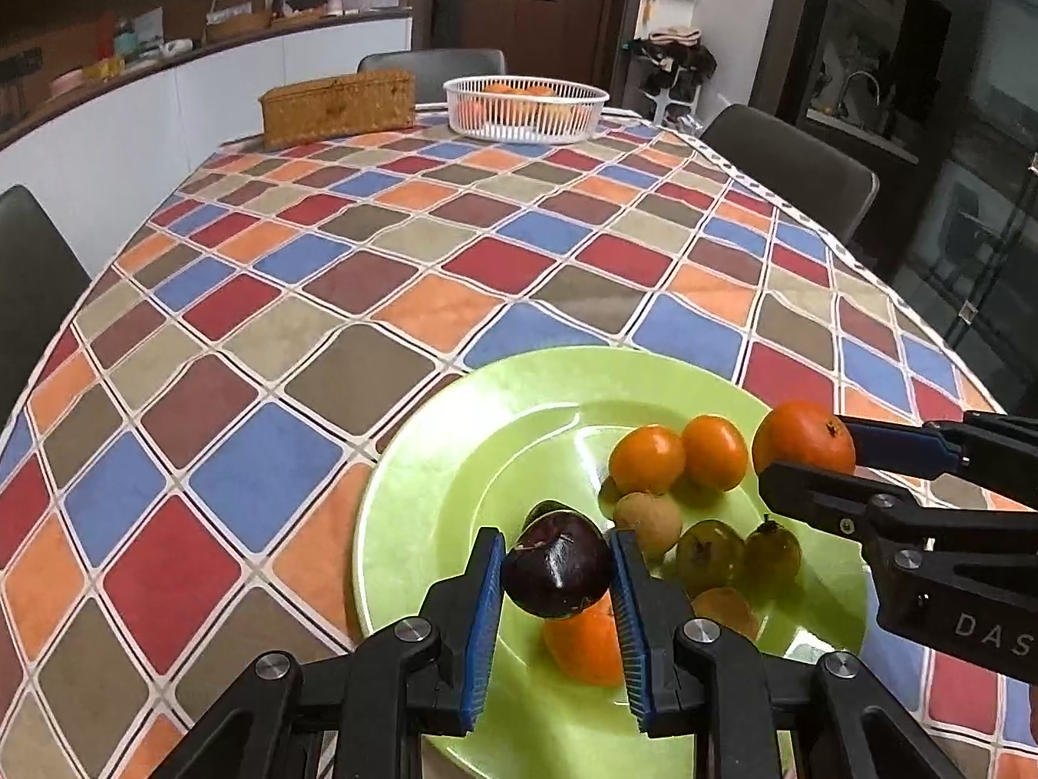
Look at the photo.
[request] The dark purple plum stays put; if you carried the woven box @ (337, 106) there, would you move it right or left across the image?
[reply] right
[request] Is the white basket @ (525, 108) a place that the dark purple plum reaches by moving closer to the camera or farther from the camera?
[reply] farther
[request] Is the dark purple plum over 5.7 centimeters across? Yes or no?
[reply] No
[request] which way does the white basket @ (525, 108) move in the image to get to the dark purple plum, up or down?
[reply] down
[request] Is the woven box @ (337, 106) to the left or right of the white basket @ (525, 108) in the image?
[reply] left
[request] In this photo, would you say the dark purple plum is down or up from the woven box @ (337, 106)?
[reply] down
[request] From the lime-green plate @ (439, 485), in which camera directions and by how much does the woven box @ (337, 106) lie? Left/right, up/down, forward/back please. Answer in cm. Positive means left and up and forward.
[reply] (28.7, 51.0, 35.9)
